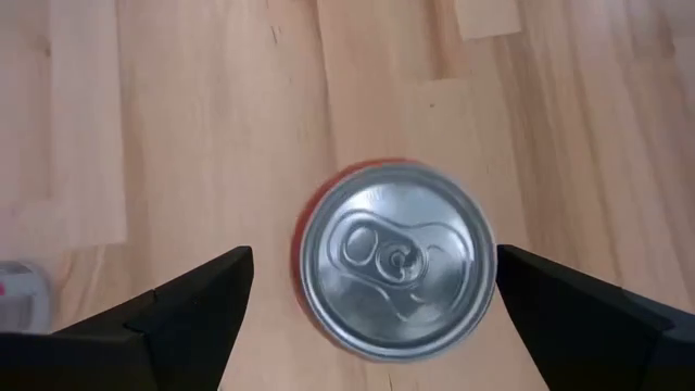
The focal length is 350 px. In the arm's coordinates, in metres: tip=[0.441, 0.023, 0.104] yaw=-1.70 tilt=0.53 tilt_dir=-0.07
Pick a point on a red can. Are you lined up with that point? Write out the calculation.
Red can: at (396, 261)
Spot straight below the gripper: (378, 257)
Error right in the image ≈ 0.004 m
Error up in the image ≈ -0.001 m
Image right, in the arm's axes = (cos(yaw), sin(yaw)) = (cos(-1.70), sin(-1.70)) = (-0.129, -0.992)
Image up, in the arm's axes = (-sin(yaw), cos(yaw)) = (0.992, -0.129)
Move = error right × image right + error up × image up = 0.004 × (-0.129, -0.992) + (-0.001) × (0.992, -0.129) = (-0.002, -0.004) m
New position = tip + move = (0.441, 0.023) + (-0.002, -0.004) = (0.439, 0.019) m
Length of the move = √((-0.002)² + (-0.004)²) = 0.004 m
Lined up (within 0.02 m)? 0.004 < 0.02, so yes
